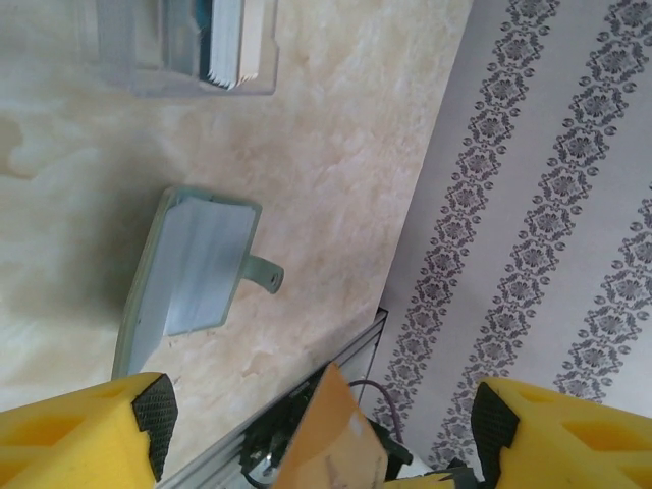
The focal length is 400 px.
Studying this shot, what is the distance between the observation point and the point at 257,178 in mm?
305

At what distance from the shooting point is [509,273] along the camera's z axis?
0.66 m

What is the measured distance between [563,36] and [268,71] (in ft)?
1.74

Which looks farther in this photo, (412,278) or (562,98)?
(412,278)

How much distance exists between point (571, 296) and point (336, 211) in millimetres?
434

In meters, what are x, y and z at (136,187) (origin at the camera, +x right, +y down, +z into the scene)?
(-0.100, -0.033, 0.218)

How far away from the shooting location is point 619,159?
0.57 meters

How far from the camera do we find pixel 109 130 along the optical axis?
0.638ft

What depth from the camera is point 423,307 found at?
74.6 centimetres

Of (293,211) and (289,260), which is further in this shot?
(289,260)

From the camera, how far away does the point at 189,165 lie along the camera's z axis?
0.24 metres

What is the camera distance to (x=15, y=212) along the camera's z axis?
6.79 inches

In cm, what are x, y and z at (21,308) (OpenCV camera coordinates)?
(-14.2, 2.9, 18.9)

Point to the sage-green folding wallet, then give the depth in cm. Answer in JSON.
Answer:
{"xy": [199, 265], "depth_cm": 26.6}

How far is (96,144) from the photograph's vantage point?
191 mm

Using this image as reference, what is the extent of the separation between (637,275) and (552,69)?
0.33 meters

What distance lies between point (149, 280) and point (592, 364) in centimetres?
68.9
